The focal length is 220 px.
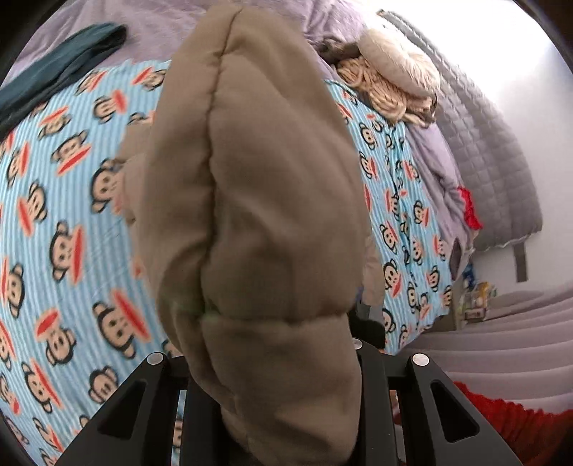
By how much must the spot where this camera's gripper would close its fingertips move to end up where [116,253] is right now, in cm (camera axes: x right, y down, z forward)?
(-23.3, -2.2, 10.4)

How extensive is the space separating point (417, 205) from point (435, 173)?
213 mm

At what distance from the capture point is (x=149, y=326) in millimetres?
236

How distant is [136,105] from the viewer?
278mm

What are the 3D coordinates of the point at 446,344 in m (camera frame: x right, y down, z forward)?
(0.767, 0.483, 0.784)

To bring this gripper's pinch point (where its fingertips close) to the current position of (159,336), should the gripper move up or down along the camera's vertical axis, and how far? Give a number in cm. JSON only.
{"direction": "down", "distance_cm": 8.8}

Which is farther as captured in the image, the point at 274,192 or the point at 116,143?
the point at 116,143

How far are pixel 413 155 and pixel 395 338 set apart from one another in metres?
0.598

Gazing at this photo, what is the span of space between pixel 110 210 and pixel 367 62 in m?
0.912

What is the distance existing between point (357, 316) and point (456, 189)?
809 millimetres

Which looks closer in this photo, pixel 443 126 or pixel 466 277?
pixel 443 126

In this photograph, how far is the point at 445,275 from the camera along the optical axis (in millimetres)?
565

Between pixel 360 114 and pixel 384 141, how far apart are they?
0.116 meters

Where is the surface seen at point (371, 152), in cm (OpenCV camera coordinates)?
(23.6, -25.9, 55.6)

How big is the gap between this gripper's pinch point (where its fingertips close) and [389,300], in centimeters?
40.8

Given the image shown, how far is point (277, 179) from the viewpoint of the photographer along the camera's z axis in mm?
48

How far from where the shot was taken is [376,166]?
21.68 inches

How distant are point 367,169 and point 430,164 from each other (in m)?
0.361

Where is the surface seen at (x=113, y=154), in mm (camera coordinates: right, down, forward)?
(-279, -143, 249)

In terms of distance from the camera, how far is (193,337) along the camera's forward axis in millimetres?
51

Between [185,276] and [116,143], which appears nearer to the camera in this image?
[185,276]

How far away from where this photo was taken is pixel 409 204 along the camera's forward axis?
0.585m

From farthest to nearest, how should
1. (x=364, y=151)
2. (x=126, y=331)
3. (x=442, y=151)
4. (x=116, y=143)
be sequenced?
(x=442, y=151) > (x=364, y=151) > (x=116, y=143) > (x=126, y=331)

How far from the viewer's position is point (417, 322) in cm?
49.5

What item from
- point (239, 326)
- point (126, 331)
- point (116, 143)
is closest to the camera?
point (239, 326)

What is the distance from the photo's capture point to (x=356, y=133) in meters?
0.540

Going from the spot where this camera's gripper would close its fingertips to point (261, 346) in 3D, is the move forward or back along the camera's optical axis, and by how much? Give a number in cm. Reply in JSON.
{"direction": "back", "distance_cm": 8.3}
